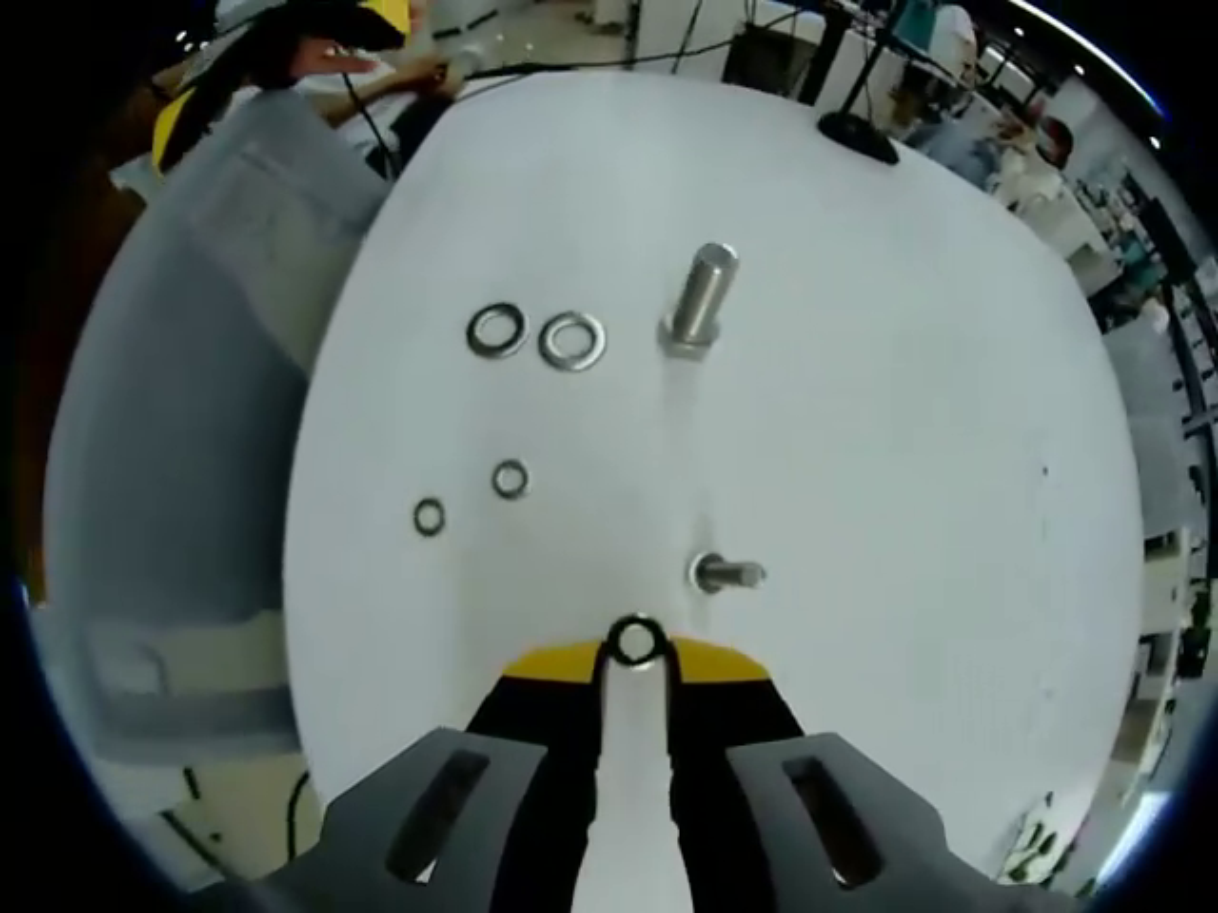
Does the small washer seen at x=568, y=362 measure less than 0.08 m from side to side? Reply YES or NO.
YES
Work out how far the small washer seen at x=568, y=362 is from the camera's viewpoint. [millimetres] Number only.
200
